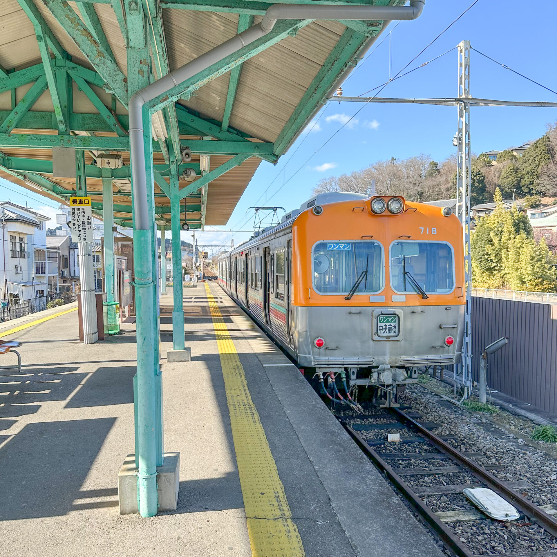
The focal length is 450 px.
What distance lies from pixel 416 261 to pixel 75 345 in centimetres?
664

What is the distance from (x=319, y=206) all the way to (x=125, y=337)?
19.8 feet

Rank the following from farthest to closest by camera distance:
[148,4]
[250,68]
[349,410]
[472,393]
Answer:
1. [472,393]
2. [349,410]
3. [250,68]
4. [148,4]

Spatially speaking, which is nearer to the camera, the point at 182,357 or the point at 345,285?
the point at 345,285

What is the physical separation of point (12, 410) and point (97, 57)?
13.0 ft

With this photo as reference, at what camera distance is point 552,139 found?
5038 cm

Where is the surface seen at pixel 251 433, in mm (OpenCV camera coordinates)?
(-258, 1460, 4254)

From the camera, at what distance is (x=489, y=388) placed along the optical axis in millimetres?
8250

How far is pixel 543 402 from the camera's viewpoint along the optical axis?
723 cm

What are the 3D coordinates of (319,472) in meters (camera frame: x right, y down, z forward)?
(0.32, 1.50, 3.49)

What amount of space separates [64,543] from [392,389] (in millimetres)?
4414

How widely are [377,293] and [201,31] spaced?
142 inches

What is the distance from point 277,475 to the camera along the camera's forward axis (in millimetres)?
3432

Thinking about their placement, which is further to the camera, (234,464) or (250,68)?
(250,68)

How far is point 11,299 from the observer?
25.2m

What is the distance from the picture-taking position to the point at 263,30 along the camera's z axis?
303 cm

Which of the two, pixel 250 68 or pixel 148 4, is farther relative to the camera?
pixel 250 68

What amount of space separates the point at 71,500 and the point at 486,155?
6663cm

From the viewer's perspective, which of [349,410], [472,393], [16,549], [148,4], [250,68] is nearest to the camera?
[16,549]

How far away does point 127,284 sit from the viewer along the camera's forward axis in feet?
39.7

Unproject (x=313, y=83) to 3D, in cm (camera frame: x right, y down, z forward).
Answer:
(38, -214, 496)

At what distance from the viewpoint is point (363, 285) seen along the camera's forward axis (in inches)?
226

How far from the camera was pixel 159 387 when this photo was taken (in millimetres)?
3031
